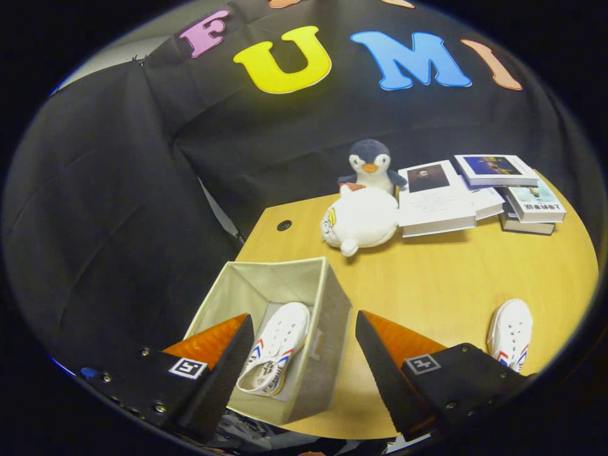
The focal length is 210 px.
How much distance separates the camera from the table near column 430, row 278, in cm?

The depth is 34.2 centimeters.

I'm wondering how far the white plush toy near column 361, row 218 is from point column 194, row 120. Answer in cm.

That's roughly 82.8 centimeters.

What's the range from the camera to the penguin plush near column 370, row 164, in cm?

Its depth is about 45.8 centimeters.

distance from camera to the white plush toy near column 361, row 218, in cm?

I'd say 43.0 centimeters.

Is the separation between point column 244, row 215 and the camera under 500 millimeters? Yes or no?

no

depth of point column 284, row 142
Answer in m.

That's 0.723 meters.

